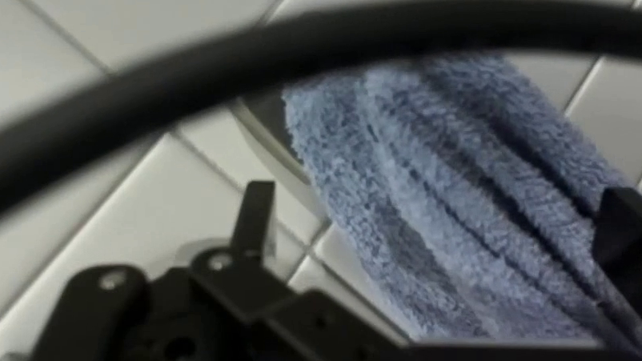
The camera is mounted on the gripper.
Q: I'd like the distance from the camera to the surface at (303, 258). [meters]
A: I'd say 0.259 m.
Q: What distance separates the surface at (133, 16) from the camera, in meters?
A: Looks like 0.209 m.
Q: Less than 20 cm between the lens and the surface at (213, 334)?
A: Yes
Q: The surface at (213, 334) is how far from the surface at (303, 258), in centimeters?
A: That's roughly 14.5 cm.
